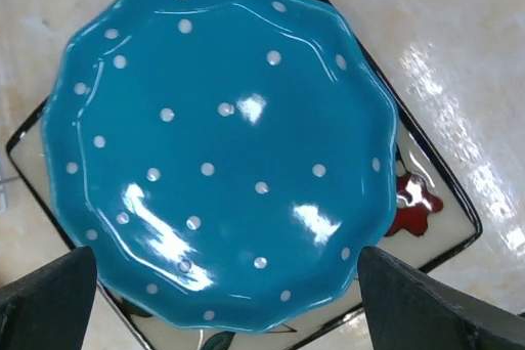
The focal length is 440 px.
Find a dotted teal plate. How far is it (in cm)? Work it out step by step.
Location: (224, 150)
Edge pixels: (43, 146), (394, 153)
Size in pixels = sqrt((394 - 43)^2 + (153 - 146)^2) = 351 px
Physical size ≈ 19.5 cm
Distance = focal length * physical size / size in pixels = 440 * 19.5 / 351 = 24.4 cm
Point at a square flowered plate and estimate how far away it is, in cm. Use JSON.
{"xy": [429, 222], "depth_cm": 23.9}
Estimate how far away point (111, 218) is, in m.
0.27
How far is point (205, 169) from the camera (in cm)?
25.3
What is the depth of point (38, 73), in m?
0.30
